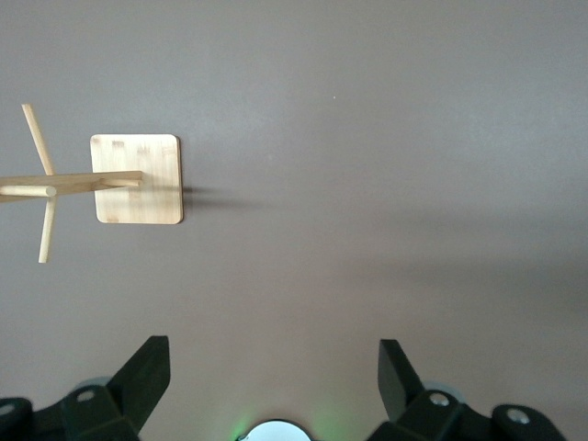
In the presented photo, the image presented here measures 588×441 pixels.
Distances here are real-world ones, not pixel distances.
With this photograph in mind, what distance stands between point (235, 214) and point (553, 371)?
67.0 centimetres

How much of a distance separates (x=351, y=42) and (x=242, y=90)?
201 mm

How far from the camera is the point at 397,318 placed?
670 mm

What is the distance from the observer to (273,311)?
681 mm

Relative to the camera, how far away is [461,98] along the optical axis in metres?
0.598

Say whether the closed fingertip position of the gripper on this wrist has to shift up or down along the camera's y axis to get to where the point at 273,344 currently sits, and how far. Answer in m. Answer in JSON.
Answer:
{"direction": "down", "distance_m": 0.171}

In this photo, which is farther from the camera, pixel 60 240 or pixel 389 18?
pixel 60 240

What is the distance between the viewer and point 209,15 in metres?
0.598

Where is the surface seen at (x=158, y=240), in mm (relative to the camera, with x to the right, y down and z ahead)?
(-261, 30, 671)

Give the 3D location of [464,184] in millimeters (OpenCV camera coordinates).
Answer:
(294, -71, 622)

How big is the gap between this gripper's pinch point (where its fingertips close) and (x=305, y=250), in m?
0.494

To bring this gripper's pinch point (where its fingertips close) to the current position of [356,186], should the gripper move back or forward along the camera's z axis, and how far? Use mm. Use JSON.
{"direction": "forward", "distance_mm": 469}

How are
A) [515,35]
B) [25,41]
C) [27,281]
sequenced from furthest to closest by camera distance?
[27,281] → [25,41] → [515,35]

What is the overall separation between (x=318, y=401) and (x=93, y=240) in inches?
21.35

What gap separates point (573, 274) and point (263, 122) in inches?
24.43

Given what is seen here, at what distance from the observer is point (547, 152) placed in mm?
605

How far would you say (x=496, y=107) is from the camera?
1.961 feet

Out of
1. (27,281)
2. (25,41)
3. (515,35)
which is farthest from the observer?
(27,281)

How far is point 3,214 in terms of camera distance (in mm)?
680

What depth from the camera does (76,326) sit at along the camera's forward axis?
0.711 m

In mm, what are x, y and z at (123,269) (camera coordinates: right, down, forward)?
(-335, 87, 685)

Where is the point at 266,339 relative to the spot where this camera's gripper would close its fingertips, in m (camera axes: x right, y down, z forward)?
(-0.048, 0.162, 0.528)

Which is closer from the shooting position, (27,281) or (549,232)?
(549,232)

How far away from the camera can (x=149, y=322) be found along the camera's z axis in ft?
2.298

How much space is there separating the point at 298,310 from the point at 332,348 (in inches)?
4.01

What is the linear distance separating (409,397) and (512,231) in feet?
2.050

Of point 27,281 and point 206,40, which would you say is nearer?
point 206,40
